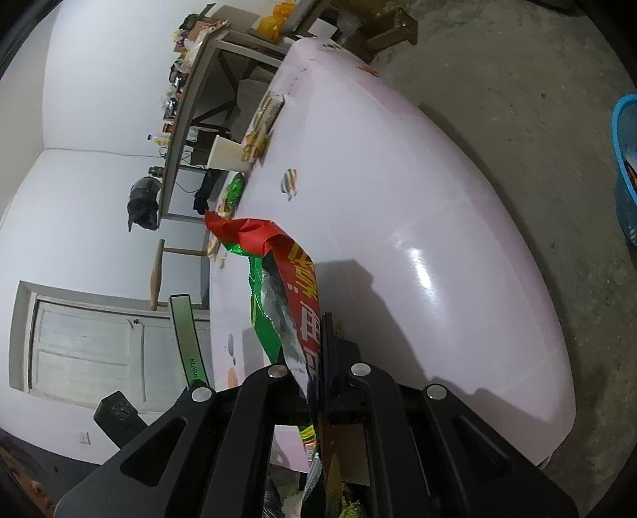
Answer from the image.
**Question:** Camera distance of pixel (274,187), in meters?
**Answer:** approximately 0.317 meters

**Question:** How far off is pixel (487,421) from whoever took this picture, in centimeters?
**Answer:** approximately 7.4 centimeters

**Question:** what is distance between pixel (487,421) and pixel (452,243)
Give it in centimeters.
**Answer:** approximately 9.2 centimeters

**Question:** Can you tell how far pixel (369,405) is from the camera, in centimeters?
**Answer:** approximately 6.7 centimeters

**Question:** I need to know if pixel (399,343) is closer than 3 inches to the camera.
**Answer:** no

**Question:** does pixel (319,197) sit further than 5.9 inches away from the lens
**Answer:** yes

